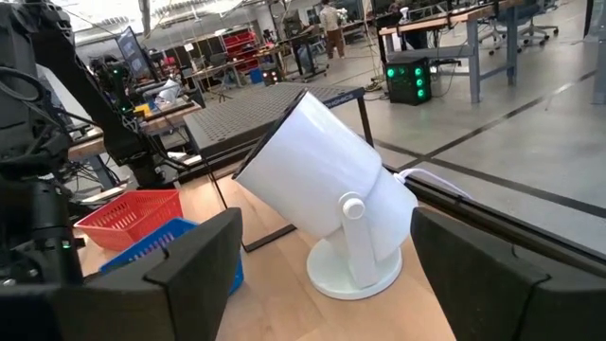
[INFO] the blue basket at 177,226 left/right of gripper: Left
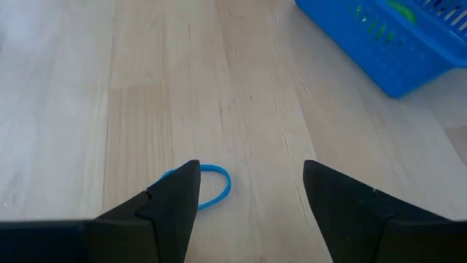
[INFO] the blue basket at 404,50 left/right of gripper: Right
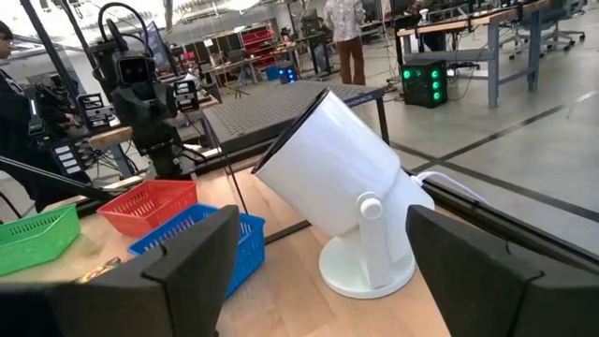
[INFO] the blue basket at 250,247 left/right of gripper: Left
